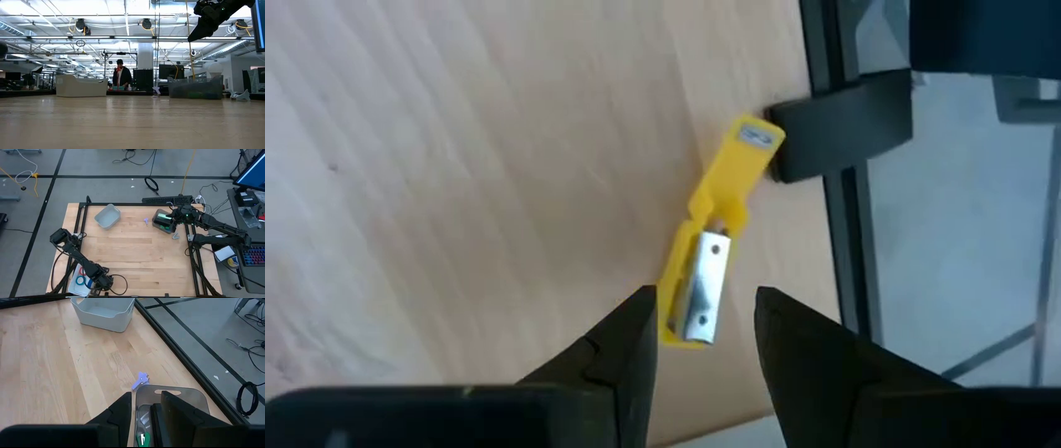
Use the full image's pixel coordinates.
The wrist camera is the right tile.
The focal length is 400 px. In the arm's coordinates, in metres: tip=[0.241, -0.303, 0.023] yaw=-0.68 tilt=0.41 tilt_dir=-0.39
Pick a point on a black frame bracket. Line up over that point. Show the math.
Black frame bracket: at (840, 122)
Where the gripper would land: (663, 266)
Error right in the image ≈ 0.061 m
Error up in the image ≈ 0.047 m
Image right, in the arm's axes = (cos(yaw), sin(yaw)) = (cos(-0.68), sin(-0.68)) = (0.778, -0.629)
Image up, in the arm's axes = (-sin(yaw), cos(yaw)) = (0.629, 0.778)
Move = error right · image right + error up · image up = 0.061 · (0.778, -0.629) + 0.047 · (0.629, 0.778) = (0.077, -0.002) m
Target = tip + move = (0.241, -0.303) + (0.077, -0.002) = (0.318, -0.305) m
Length of the move = √(0.077² + (-0.002)²) = 0.077 m
Lined up before moving (within 0.02 m)? 0.077 ≥ 0.02, so no
